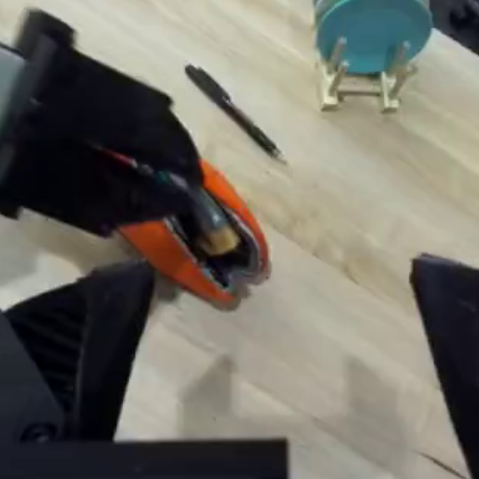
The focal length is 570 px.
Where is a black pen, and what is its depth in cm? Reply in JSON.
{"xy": [234, 111], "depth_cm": 58.8}
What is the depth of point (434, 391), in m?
0.548
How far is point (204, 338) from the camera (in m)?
0.529
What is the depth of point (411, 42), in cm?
57.7
